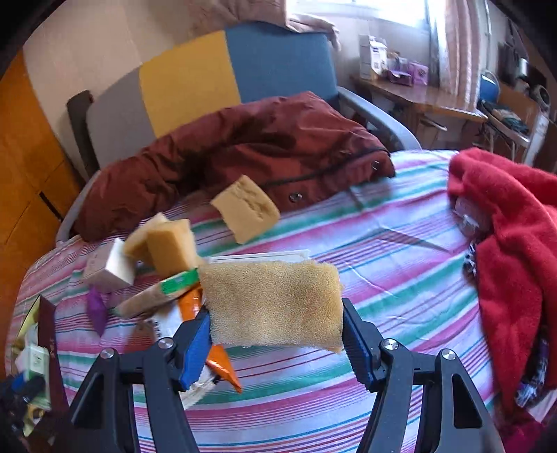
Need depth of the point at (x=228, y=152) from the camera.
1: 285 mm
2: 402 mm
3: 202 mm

1

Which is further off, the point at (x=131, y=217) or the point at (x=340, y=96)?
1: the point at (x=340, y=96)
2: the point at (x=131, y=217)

1

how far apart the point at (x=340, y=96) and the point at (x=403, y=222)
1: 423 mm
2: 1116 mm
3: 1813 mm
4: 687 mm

4

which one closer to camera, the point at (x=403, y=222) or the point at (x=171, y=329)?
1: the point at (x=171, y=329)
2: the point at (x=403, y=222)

1

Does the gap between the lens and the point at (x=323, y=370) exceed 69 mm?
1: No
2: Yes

2

